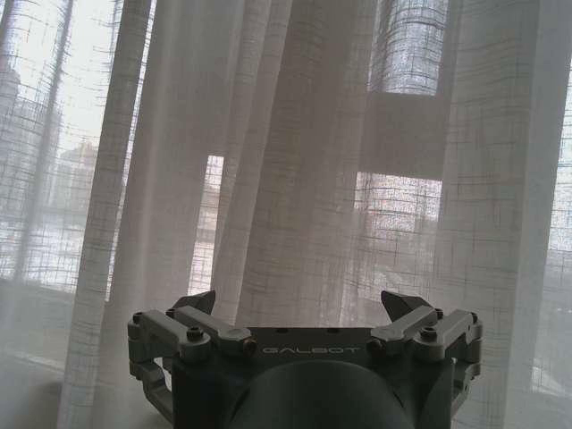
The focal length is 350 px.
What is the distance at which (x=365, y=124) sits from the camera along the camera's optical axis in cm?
39.3

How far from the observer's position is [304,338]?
0.127 m

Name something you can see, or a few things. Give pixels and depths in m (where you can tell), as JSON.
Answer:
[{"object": "fabric", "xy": [295, 179], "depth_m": 0.384}, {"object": "window frame bar", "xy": [402, 125]}]

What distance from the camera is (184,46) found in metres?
0.469

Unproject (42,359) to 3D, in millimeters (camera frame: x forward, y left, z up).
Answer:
(471, 324, -193)

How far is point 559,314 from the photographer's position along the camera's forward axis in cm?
36.0

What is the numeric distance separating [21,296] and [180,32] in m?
0.409

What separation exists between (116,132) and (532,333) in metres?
0.510

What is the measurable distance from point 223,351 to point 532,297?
14.31 inches

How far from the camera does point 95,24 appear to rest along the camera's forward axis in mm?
529

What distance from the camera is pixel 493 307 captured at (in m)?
0.341

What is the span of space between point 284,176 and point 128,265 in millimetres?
222

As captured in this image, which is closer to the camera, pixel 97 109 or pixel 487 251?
pixel 487 251

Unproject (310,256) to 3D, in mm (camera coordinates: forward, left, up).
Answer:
(378, -31, -41)

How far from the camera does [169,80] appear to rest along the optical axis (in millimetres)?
459

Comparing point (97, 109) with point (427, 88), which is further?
point (97, 109)

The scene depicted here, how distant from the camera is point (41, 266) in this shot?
47.0 centimetres
